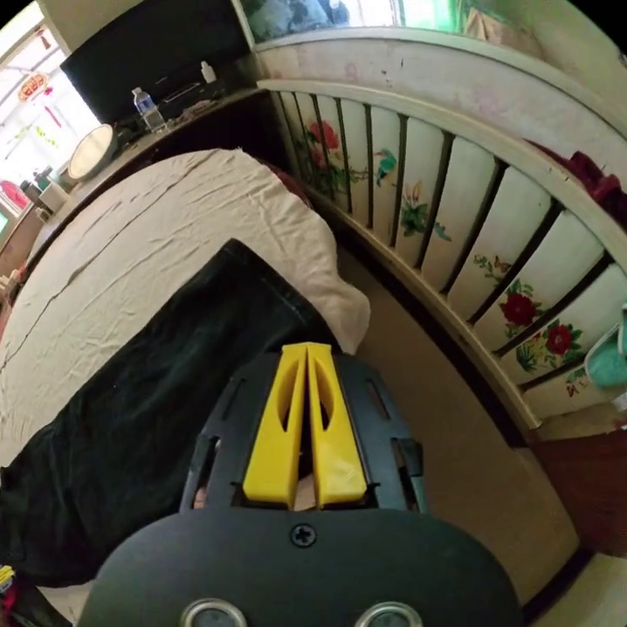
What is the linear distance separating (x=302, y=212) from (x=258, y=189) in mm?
130

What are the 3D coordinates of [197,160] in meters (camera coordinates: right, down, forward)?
(-0.316, -0.445, 0.573)

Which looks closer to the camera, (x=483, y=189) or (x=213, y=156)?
(x=483, y=189)

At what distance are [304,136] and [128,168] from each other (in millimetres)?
749

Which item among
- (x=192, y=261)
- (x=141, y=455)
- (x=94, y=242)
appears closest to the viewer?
(x=141, y=455)

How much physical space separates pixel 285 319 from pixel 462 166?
0.53m

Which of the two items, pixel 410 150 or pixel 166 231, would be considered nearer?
pixel 166 231

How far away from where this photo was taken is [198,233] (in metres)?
0.39

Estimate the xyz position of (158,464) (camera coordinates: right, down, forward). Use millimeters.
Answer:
(-177, 167, 205)

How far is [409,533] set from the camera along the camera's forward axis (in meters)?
0.04

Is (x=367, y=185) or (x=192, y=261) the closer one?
(x=192, y=261)

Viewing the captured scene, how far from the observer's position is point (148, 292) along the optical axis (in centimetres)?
34.7

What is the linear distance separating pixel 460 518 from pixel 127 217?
1580 millimetres

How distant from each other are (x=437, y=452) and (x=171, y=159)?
147.9 cm

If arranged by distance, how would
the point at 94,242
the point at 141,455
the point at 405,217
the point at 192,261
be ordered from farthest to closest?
the point at 405,217
the point at 94,242
the point at 192,261
the point at 141,455

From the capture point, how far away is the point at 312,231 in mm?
341

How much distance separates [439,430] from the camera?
0.86 m

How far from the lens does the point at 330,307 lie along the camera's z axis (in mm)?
280

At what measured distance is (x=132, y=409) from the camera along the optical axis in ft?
0.78

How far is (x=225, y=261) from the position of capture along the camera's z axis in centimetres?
29.6

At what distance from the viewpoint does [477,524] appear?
24.87 inches

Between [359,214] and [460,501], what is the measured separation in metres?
1.27

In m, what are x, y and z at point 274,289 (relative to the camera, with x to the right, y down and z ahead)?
(-0.044, -0.028, 0.272)
